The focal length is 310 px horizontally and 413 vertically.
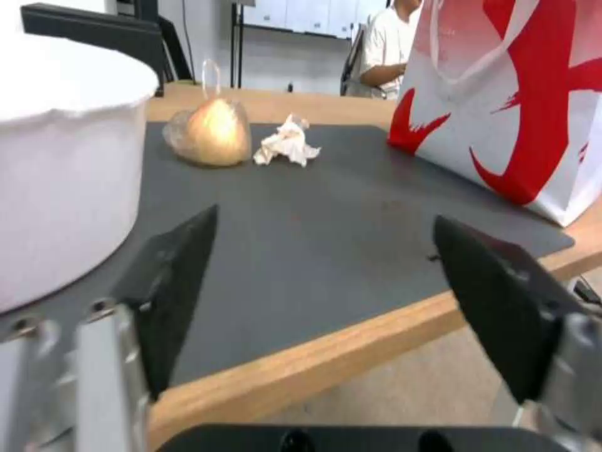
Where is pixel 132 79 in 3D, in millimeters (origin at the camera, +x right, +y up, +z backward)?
(-142, 94, -256)

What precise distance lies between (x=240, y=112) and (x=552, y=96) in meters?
0.372

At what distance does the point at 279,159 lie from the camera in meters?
0.420

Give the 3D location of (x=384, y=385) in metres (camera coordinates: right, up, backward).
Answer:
(0.315, -0.445, -1.143)

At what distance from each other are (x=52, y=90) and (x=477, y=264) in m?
0.348

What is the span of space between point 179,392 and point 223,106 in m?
0.272

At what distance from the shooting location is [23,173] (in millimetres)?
146

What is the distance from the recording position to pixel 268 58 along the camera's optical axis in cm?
300.7

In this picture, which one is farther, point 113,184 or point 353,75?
point 353,75

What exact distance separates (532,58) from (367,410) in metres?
0.943

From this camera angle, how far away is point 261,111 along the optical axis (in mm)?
610

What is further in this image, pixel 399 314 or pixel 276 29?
pixel 276 29

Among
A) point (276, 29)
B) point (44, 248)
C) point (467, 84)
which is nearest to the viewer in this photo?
point (44, 248)

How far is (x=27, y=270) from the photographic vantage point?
0.166m

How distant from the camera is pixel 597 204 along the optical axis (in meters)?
0.476

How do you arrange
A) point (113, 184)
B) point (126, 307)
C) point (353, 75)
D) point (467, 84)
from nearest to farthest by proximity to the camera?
point (126, 307) → point (113, 184) → point (467, 84) → point (353, 75)

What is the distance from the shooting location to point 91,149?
0.560 feet

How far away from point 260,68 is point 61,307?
3.090 m

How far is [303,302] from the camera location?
22.1 cm

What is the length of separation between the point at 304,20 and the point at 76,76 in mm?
2989

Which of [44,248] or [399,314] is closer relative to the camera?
[44,248]

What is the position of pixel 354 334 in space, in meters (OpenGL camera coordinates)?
(0.037, -0.054, -0.208)

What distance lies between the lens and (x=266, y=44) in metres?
2.945
